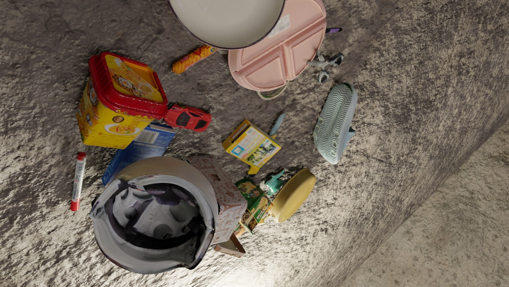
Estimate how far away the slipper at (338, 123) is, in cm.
101.0
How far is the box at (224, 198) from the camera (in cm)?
86.8
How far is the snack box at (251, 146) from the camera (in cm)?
89.9
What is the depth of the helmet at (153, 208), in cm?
71.3
